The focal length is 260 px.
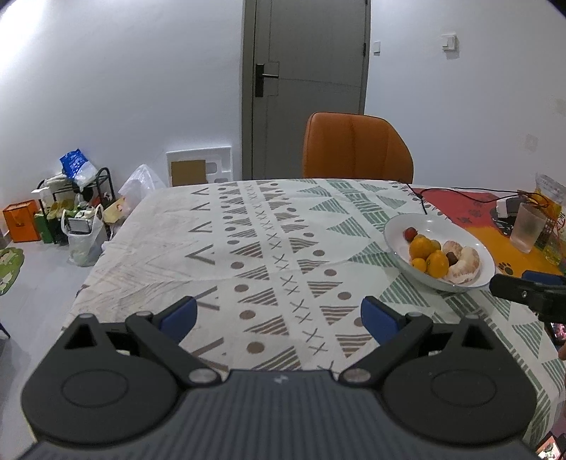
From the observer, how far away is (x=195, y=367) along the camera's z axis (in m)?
0.062

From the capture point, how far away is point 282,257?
0.385 m

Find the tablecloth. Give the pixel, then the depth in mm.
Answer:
(248, 248), 391 mm

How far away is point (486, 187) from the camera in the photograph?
0.814m

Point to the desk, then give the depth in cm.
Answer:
(248,226), 45.0 cm

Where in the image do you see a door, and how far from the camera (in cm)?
(308, 85), 156.4 cm

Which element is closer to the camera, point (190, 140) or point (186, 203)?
point (186, 203)

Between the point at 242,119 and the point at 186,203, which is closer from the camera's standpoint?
the point at 186,203

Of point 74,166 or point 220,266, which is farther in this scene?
point 74,166

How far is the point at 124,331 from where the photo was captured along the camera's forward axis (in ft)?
0.269

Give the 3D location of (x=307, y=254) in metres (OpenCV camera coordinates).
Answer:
(0.040, 0.027, 0.394)

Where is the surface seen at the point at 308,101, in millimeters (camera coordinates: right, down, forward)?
(191, -917, 1624)

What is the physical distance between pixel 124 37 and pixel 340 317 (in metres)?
1.954

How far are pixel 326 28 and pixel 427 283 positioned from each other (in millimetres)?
1807

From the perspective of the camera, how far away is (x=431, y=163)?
3.769ft

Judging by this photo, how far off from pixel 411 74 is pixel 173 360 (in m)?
1.611

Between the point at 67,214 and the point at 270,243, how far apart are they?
1.676 metres

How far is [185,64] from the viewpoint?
1.341 meters

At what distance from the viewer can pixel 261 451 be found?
3.6 centimetres

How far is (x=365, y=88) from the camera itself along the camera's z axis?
1.624 metres

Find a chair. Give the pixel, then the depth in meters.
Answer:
[356,149], 0.922 meters
